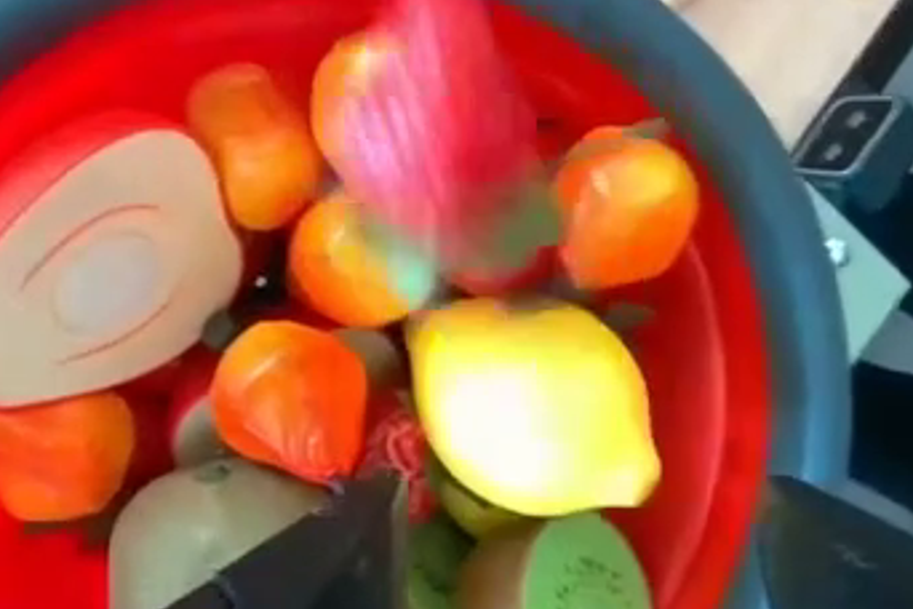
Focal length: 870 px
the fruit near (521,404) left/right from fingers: left by 6 mm
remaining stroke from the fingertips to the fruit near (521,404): 57 mm
